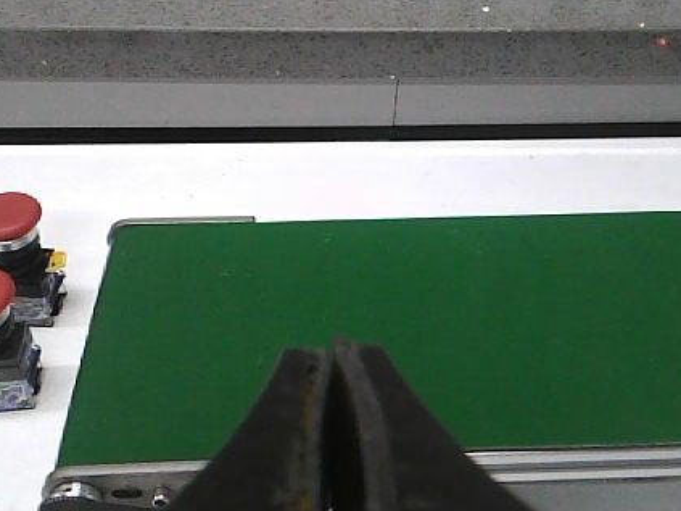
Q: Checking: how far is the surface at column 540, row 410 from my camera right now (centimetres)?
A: 34.5
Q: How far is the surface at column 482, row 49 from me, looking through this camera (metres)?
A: 0.564
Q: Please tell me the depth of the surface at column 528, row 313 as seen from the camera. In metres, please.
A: 0.388
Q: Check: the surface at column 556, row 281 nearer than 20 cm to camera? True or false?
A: False.
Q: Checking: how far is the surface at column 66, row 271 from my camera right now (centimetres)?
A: 50.4
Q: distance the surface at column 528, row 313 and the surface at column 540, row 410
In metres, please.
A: 0.058
